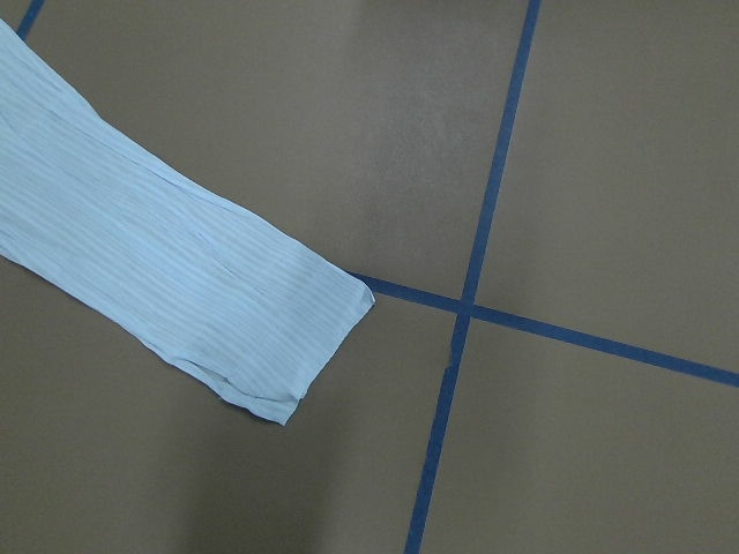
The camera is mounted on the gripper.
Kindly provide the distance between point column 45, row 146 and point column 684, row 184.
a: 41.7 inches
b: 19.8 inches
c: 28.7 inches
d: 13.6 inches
b: 19.8 inches
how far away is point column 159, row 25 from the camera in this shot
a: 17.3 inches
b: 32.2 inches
a: 17.3 inches
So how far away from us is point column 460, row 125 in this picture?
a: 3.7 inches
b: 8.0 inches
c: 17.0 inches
c: 17.0 inches
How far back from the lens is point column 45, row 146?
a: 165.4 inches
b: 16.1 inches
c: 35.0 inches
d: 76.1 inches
b: 16.1 inches
